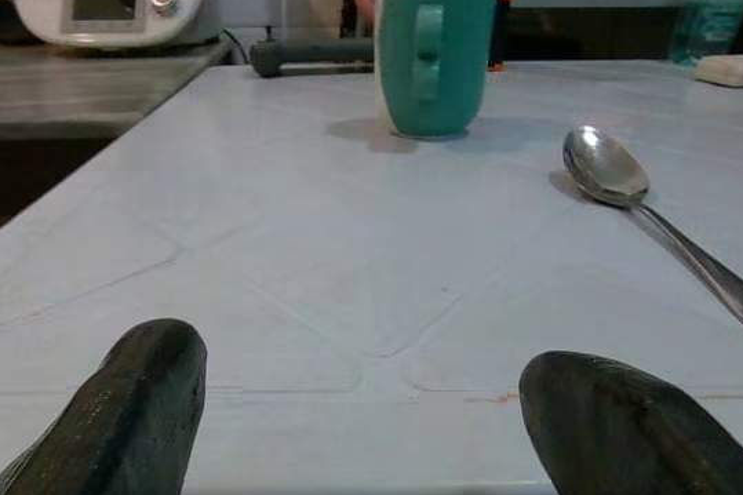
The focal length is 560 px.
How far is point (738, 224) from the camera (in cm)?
26.7
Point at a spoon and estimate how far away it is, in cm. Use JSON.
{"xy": [604, 170], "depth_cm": 28.9}
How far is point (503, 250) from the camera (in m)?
0.242
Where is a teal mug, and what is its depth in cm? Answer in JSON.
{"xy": [430, 36], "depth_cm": 34.1}
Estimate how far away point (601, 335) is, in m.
0.187
